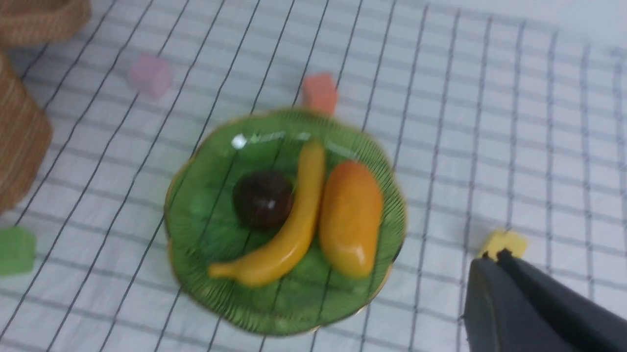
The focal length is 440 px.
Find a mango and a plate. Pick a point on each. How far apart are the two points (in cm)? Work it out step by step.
Mango: pixel (351, 211), depth ≈ 45.6 cm
Plate: pixel (314, 297), depth ≈ 47.4 cm
Offset in the image plane ≈ 10.0 cm
Depth offset = 47.4 - 45.6 = 1.8 cm
Total distance = √(offset in the image plane² + depth offset²) = √(10.0² + 1.8²) = 10.2 cm
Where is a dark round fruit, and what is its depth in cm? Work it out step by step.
Position in the image: (264, 189)
Edge pixels: (232, 200), (293, 200)
Apparent span = 293 - 232 = 61 px
Actual span ≈ 6.4 cm
Distance = focal length × actual span / apparent span = 440 × 6.4 / 61 = 46.2 cm
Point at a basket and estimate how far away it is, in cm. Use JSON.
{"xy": [25, 140], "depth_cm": 49.2}
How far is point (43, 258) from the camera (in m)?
0.482
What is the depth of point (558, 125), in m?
0.615
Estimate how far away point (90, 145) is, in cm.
55.6
